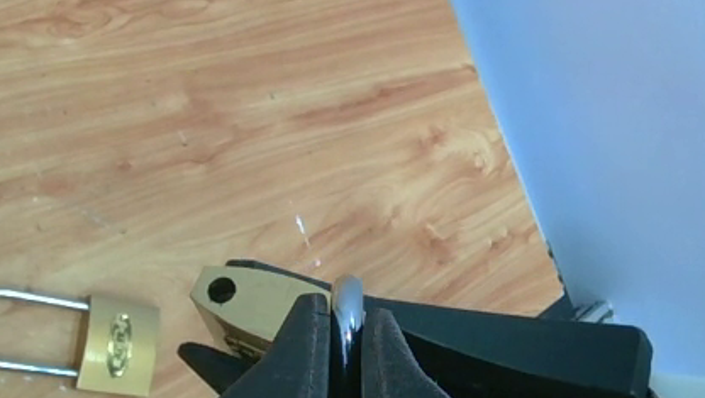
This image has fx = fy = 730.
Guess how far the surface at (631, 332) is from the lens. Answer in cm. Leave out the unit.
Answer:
20.6
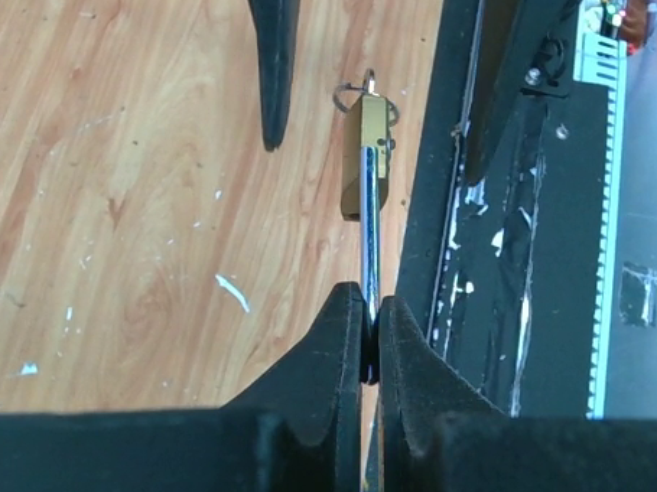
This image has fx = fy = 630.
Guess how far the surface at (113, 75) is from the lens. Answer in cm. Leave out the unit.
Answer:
46.8
